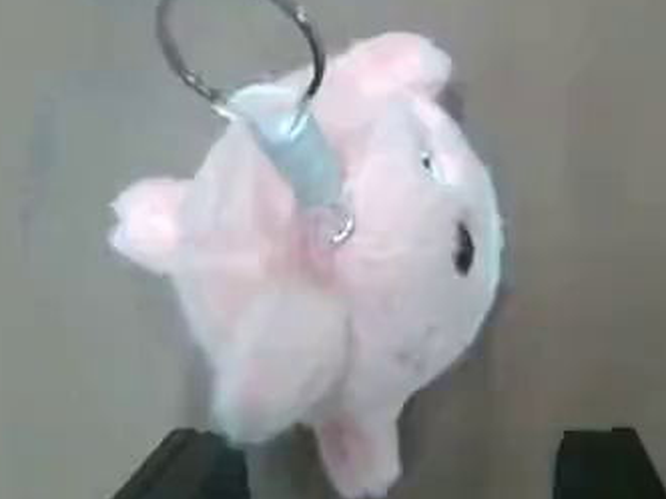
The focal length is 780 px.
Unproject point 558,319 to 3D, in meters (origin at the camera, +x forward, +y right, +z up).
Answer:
(0.213, 0.063, -0.020)

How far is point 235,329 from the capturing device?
0.139 metres

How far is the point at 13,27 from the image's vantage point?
228 mm

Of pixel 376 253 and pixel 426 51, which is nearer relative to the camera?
pixel 376 253

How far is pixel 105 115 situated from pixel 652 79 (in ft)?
0.510

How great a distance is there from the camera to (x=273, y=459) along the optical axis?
0.219 m

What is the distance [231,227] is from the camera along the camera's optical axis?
5.67 inches

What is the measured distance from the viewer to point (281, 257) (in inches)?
5.55

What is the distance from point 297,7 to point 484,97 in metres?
0.059

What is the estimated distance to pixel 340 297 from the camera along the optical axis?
0.142 metres

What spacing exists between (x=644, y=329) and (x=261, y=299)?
0.125 metres

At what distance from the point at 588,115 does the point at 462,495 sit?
4.44 inches

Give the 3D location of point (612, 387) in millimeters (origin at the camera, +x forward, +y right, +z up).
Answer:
(211, 79, -39)

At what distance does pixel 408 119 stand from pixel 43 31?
12.1 cm

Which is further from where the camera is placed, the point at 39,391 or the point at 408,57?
the point at 39,391

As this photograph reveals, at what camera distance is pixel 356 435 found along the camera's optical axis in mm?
164

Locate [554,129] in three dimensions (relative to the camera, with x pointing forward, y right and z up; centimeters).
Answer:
(21.4, 6.3, 3.4)

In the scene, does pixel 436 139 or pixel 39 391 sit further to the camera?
pixel 39 391

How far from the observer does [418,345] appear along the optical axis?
15.4 centimetres

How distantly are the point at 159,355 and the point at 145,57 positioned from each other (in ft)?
0.272

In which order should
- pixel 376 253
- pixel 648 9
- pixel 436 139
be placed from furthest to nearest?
pixel 648 9, pixel 436 139, pixel 376 253

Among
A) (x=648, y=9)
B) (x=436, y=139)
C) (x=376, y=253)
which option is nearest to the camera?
(x=376, y=253)

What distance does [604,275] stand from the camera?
0.696 ft
